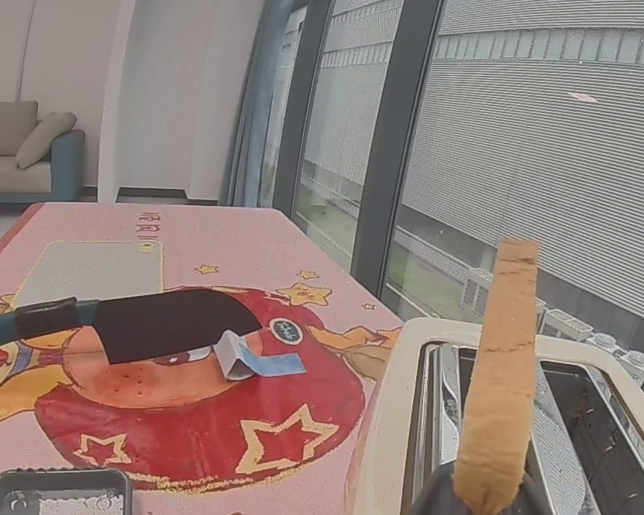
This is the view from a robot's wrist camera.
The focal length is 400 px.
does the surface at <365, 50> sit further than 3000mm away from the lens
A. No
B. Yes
A.
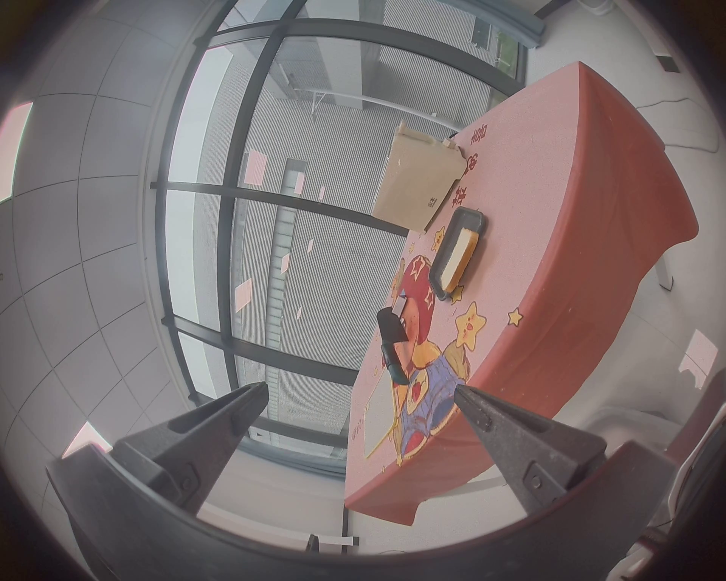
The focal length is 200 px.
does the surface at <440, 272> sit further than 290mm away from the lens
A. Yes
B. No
A.
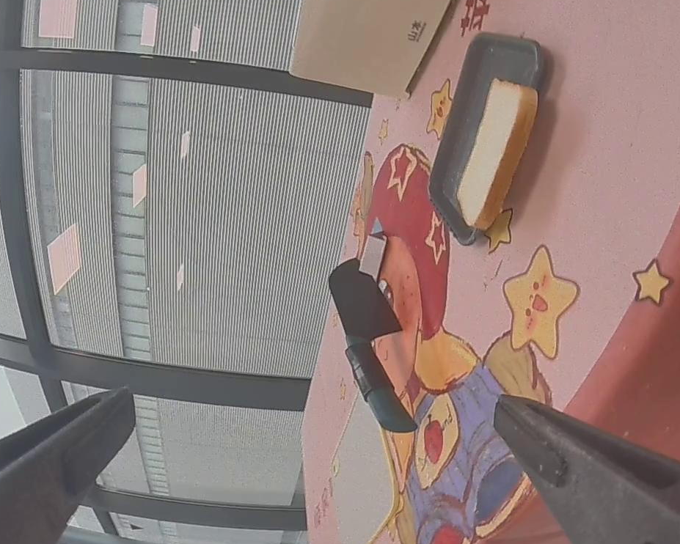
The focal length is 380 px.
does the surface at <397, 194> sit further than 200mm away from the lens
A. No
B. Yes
B.
